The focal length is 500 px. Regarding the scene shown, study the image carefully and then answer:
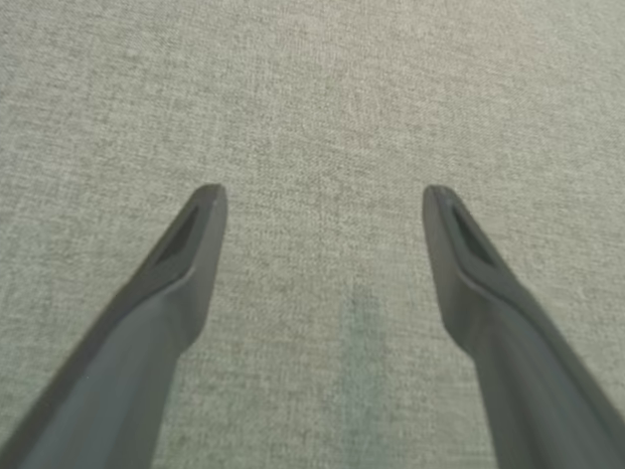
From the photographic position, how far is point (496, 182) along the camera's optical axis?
15.9 centimetres

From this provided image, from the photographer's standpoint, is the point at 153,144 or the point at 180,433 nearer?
the point at 180,433

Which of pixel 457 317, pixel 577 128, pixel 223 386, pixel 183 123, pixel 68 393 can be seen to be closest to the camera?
pixel 68 393

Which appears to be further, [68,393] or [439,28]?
[439,28]

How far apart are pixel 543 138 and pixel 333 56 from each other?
3.23 inches

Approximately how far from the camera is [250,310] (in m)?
0.118

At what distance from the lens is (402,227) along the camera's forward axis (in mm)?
140

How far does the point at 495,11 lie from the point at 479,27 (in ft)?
0.070

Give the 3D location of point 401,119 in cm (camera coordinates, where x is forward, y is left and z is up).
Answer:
(16.0, -2.9, 3.8)

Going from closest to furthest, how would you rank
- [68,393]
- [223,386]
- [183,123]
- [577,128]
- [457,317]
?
[68,393] → [457,317] → [223,386] → [183,123] → [577,128]

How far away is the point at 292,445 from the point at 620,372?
0.311 ft

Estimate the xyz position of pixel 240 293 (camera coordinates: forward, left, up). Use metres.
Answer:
(0.119, 0.017, -0.014)

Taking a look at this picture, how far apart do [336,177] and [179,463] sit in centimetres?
8.0

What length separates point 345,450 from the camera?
113mm

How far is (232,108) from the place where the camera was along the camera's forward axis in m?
0.142

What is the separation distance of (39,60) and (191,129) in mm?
46

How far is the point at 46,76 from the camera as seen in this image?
0.420 ft

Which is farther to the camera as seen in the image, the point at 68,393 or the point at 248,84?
the point at 248,84

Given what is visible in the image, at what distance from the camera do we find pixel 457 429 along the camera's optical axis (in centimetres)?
12.2

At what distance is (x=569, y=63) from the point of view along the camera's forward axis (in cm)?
20.8

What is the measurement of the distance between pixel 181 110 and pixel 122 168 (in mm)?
25

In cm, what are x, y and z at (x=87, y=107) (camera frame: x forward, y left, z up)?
(12.8, 6.0, 3.4)

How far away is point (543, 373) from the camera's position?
70 mm
